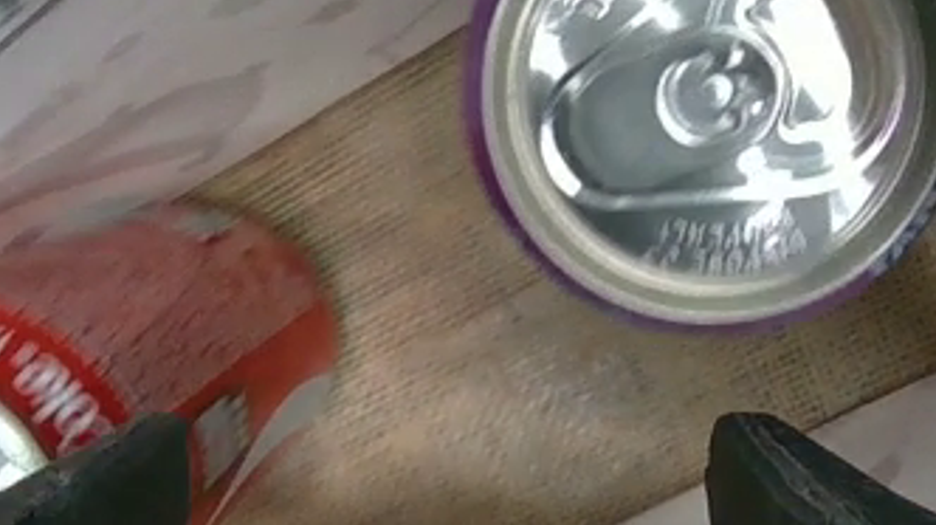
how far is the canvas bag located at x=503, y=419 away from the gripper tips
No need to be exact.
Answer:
11 cm
